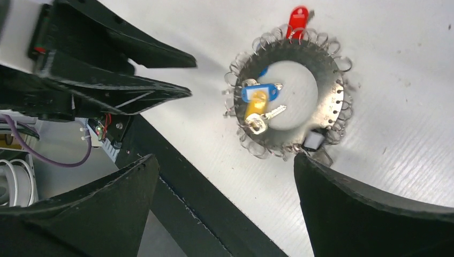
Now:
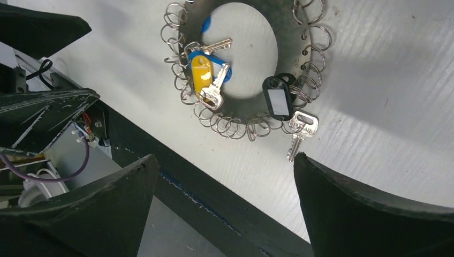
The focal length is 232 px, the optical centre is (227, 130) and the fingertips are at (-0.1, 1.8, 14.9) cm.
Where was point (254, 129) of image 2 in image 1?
[280, 154]
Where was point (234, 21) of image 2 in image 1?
[285, 74]
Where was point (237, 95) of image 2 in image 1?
[274, 126]
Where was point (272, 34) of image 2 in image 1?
[313, 87]
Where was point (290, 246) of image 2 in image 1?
out of view
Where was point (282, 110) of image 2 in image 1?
[311, 142]
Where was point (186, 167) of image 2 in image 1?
[197, 181]
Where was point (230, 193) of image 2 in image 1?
[235, 210]
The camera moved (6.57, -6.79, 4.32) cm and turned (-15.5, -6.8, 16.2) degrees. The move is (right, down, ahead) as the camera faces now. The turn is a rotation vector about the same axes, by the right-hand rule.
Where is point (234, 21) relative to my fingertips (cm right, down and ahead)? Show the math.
In image 1: (285, 74)
Lens distortion: small
Without the rotation = (285, 74) rotated by (15.5, 6.8, -16.2) degrees = (293, -23)
Shift in x = 293 - 234 = 59 px
Pixels from centre = 293 - 227 = 66 px
Depth = (focal length · move right - pixels from centre · move ahead) / shift = (232 · 6.57 - 66 · 4.32) / 59 = (1524.24 - 285.12) / 59 = 1239.12 / 59 = 21.0 cm
Right of the camera = (x - centre x) · depth / focal length = (234 - 227) · 21.0 / 232 = 0.6 cm
Down from the camera = (y - centre y) · depth / focal length = (21 - 130) · 21.0 / 232 = -9.9 cm
From the fingertips = (right, down, depth) - fingertips = (0.6, -9.9, 21.0) - (-0.1, 1.8, 14.9) = (0.7, -11.7, 6.1) cm
Between the fingers? no
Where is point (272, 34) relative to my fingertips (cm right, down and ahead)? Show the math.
In image 1: (313, 87)
Lens distortion: small
Without the rotation = (313, 87) rotated by (15.5, 6.8, -16.2) degrees = (329, -19)
Shift in x = 329 - 272 = 57 px
Pixels from centre = 329 - 227 = 102 px
Depth = (focal length · move right - pixels from centre · move ahead) / shift = (232 · 6.57 - 102 · 4.32) / 57 = (1524.24 - 440.64) / 57 = 1083.6 / 57 = 19.0 cm
Right of the camera = (x - centre x) · depth / focal length = (272 - 227) · 19.0 / 232 = 3.7 cm
Down from the camera = (y - centre y) · depth / focal length = (34 - 130) · 19.0 / 232 = -7.9 cm
From the fingertips = (right, down, depth) - fingertips = (3.7, -7.9, 19.0) - (-0.1, 1.8, 14.9) = (3.8, -9.7, 4.1) cm
Between the fingers? no
